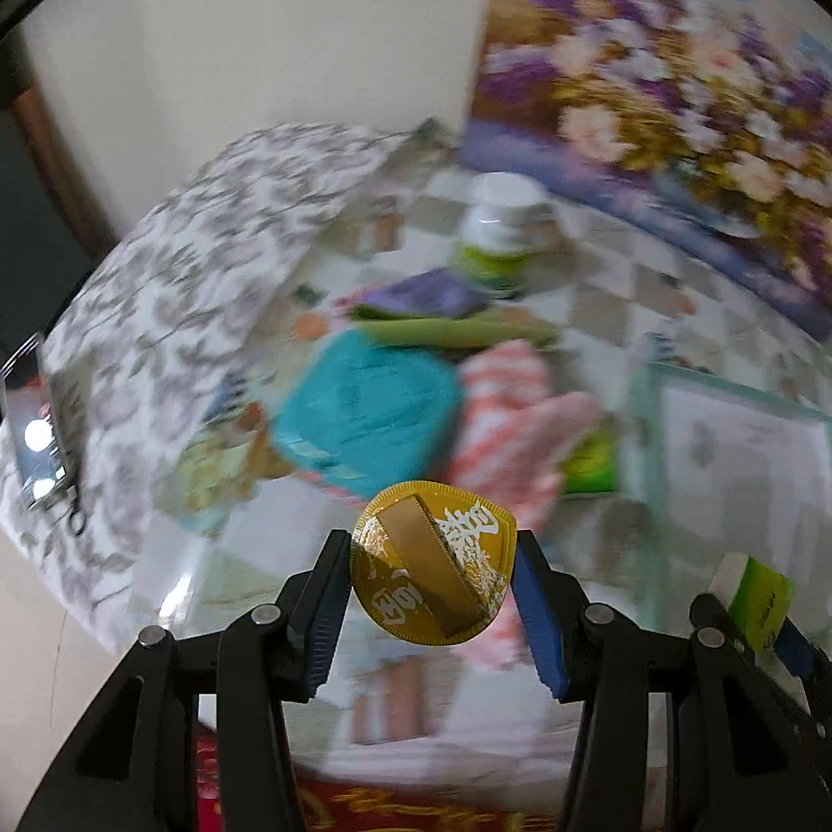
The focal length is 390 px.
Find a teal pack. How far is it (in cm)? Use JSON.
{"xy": [370, 417], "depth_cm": 18.5}
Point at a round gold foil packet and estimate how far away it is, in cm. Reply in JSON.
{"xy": [431, 547], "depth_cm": 11.0}
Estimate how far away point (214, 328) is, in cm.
30.7
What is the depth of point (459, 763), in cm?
19.0
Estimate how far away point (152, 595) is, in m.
0.220
